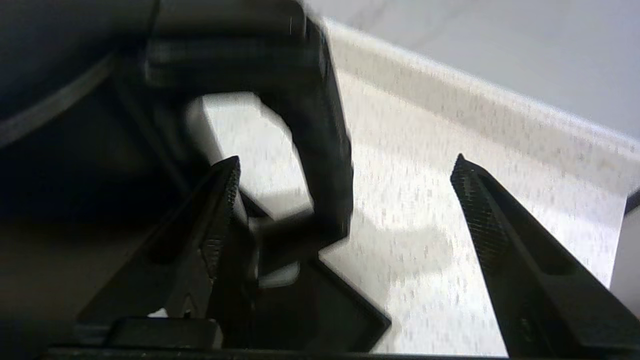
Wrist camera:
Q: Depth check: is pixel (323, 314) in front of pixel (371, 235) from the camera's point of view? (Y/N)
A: Y
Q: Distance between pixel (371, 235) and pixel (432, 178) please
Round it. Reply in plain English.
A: distance from pixel (371, 235) to pixel (432, 178) is roughly 8 cm
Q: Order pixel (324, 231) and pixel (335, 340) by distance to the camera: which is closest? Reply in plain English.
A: Of pixel (324, 231) and pixel (335, 340), the camera is closer to pixel (324, 231).
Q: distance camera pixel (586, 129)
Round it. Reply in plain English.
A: Relative to the camera, pixel (586, 129) sits at a depth of 27 cm.
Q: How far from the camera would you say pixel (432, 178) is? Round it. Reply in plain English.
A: The distance from the camera to pixel (432, 178) is 29 cm.
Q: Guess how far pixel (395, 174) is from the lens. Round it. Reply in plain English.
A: Pixel (395, 174) has a depth from the camera of 29 cm.
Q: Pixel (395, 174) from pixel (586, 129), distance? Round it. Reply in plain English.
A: Pixel (395, 174) and pixel (586, 129) sit about 16 cm from each other.
